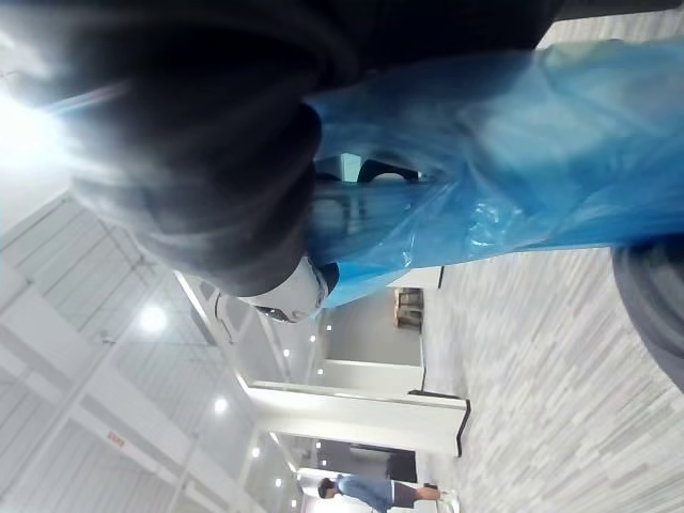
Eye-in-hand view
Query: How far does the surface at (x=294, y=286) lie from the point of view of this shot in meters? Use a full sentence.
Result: Looking through the camera, the surface at (x=294, y=286) is about 0.080 metres away.
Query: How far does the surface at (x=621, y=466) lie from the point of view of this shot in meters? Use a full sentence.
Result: Looking through the camera, the surface at (x=621, y=466) is about 1.126 metres away.
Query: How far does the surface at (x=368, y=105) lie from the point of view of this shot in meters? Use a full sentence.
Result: Looking through the camera, the surface at (x=368, y=105) is about 0.069 metres away.
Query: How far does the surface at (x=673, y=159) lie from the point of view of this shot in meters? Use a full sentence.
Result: Looking through the camera, the surface at (x=673, y=159) is about 0.091 metres away.
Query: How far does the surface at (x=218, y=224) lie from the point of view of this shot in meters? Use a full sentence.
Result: Looking through the camera, the surface at (x=218, y=224) is about 0.053 metres away.
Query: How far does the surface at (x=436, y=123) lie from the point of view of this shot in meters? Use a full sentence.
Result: Looking through the camera, the surface at (x=436, y=123) is about 0.071 metres away.
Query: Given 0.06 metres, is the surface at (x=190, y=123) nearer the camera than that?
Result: Yes.
